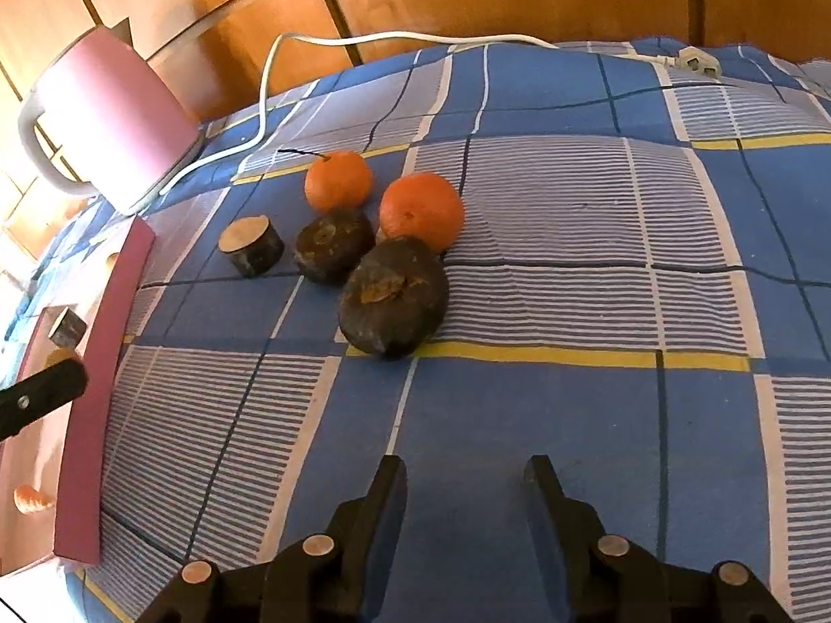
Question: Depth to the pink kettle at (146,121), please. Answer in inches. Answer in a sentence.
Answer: Looking through the camera, the pink kettle at (146,121) is about 11.4 in away.

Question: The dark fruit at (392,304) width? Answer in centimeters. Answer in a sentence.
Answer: A gripper closing on the dark fruit at (392,304) needs an opening of about 4.5 cm.

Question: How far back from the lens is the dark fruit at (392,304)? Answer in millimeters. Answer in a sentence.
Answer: Relative to the camera, the dark fruit at (392,304) sits at a depth of 144 mm.

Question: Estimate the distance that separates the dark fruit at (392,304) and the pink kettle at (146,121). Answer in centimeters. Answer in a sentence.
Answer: The segment joining the dark fruit at (392,304) and the pink kettle at (146,121) has a length of 42.2 cm.

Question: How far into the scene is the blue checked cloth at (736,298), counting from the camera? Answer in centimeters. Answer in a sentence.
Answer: From where the picture was taken, the blue checked cloth at (736,298) is about 14.0 cm away.

